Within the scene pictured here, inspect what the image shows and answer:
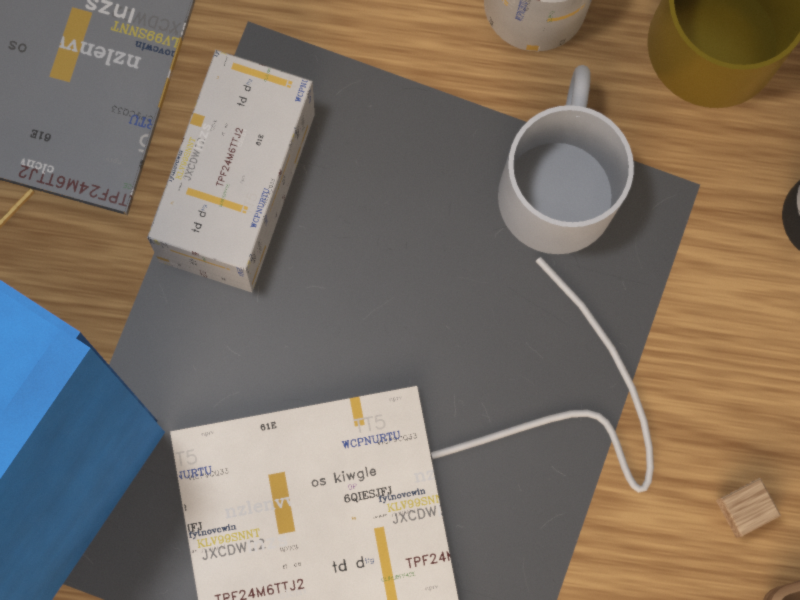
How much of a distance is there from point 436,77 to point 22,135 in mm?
271

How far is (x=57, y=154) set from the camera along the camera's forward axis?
1.145 metres

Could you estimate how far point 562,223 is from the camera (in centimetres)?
107.5

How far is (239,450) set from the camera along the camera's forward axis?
1110 mm

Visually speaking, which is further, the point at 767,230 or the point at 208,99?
the point at 767,230

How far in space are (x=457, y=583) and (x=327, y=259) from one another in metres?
0.222

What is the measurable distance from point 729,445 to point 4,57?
529mm

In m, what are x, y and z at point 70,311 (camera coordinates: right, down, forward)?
(-0.210, 0.007, 1.135)

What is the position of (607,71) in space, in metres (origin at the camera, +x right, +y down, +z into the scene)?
(0.137, -0.151, 1.175)

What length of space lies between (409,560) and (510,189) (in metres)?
0.237

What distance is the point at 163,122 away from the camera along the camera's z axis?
1160 mm

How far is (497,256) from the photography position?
1149 millimetres

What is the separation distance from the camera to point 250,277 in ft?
3.622

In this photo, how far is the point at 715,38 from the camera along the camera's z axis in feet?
3.863

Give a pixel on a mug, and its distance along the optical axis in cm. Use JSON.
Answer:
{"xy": [565, 174], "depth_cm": 115.7}

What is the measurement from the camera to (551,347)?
1139 millimetres
